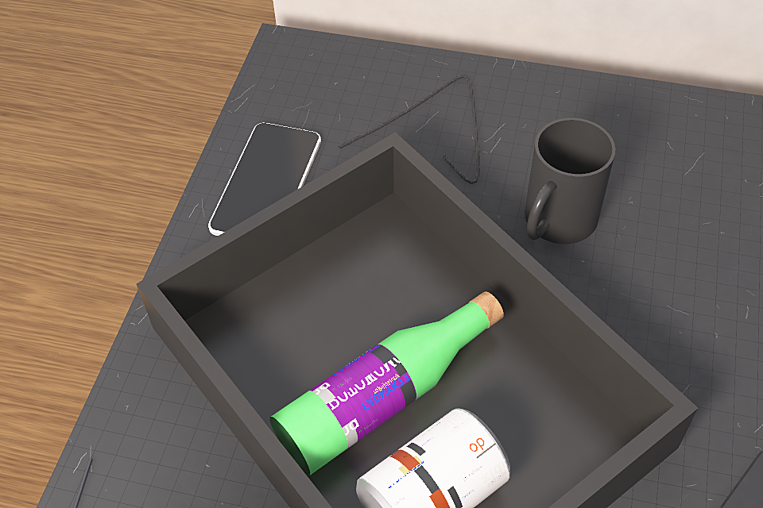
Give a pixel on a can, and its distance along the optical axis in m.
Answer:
(439, 467), 0.788 m

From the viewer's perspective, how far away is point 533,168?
0.968 m

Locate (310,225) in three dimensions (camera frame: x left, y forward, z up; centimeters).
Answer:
(7.1, 99.5, 2.8)

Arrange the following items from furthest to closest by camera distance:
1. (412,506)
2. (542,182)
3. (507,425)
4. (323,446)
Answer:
(542,182)
(507,425)
(323,446)
(412,506)

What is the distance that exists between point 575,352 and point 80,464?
1.491 feet

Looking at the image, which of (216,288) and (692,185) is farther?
(692,185)

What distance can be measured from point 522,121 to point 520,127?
1.0 centimetres

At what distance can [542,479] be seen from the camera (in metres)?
0.858

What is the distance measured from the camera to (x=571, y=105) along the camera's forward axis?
3.710 ft

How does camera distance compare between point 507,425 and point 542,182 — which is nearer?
point 507,425

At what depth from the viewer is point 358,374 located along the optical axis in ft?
2.807

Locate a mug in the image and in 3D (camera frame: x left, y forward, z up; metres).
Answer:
(565,191), at (-0.175, 0.949, 0.059)

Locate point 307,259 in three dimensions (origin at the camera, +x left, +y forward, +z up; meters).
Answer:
(0.074, 1.005, -0.005)

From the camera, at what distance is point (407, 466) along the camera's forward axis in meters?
0.790

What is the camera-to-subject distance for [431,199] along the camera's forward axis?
990mm

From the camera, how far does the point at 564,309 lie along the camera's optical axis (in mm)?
884

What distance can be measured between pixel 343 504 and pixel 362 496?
0.046 m

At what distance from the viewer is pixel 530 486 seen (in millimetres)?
854

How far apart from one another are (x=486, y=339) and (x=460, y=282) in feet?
0.230
